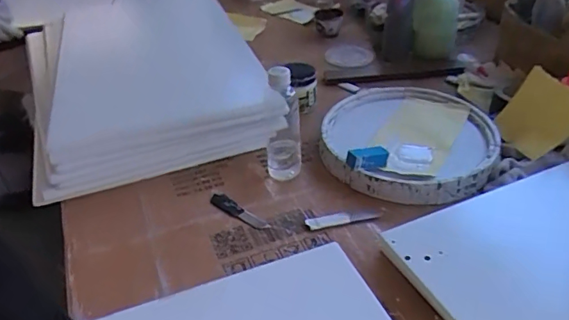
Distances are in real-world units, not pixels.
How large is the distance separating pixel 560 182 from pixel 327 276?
35.8cm

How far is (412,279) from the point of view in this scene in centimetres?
60.1

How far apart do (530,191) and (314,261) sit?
32.2 centimetres

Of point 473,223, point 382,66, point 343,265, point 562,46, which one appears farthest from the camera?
point 382,66

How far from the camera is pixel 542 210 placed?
2.217ft

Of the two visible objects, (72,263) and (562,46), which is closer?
(72,263)

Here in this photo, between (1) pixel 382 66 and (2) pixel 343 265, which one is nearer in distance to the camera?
(2) pixel 343 265

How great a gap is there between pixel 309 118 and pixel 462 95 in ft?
0.901

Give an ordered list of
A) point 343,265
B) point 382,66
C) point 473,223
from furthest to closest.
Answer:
point 382,66 → point 473,223 → point 343,265

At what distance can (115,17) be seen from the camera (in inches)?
63.07

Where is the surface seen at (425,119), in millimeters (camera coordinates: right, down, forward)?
(250, -72, 861)

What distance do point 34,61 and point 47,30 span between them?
4.01 inches

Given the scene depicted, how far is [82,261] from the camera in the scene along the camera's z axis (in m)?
0.658

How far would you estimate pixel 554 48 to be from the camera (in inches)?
31.16

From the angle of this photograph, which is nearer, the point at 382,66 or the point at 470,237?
the point at 470,237

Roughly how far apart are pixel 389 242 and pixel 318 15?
2.245 ft

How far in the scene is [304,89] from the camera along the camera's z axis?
869mm

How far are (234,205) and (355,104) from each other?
31.3 cm

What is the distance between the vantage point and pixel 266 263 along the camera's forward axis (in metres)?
0.630

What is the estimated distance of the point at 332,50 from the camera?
107.5 centimetres

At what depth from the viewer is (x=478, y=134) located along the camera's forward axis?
78.4cm

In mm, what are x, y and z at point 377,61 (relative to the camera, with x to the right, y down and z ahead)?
(193, -206, 1013)

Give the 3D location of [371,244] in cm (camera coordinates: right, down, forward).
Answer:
(12.0, 11.6, 66.8)
